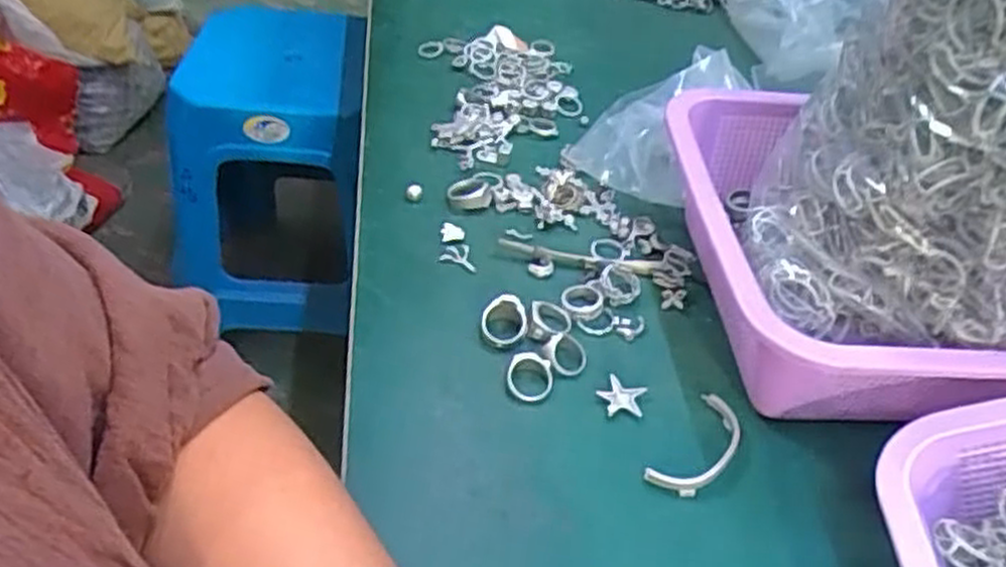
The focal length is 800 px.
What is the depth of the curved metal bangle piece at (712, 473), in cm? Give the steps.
Edge pixels: (725, 401), (659, 488)
Actual span ≈ 5.2 cm
Span in the image = √((725 − 659)² + (488 − 401)²) = 109 px
Distance = focal length × actual span ÷ span in the image = 800 × 5.2 ÷ 109 = 38.2 cm
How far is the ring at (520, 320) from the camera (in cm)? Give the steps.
Edge pixels: (503, 293), (503, 348)
Actual span ≈ 2.9 cm
Span in the image = 348 − 293 = 55 px
Distance = focal length × actual span ÷ span in the image = 800 × 2.9 ÷ 55 = 42.2 cm
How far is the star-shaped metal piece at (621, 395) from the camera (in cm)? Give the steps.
Edge pixels: (595, 391), (647, 391)
Actual span ≈ 2.6 cm
Span in the image = 647 − 595 = 52 px
Distance = focal length × actual span ÷ span in the image = 800 × 2.6 ÷ 52 = 40.0 cm
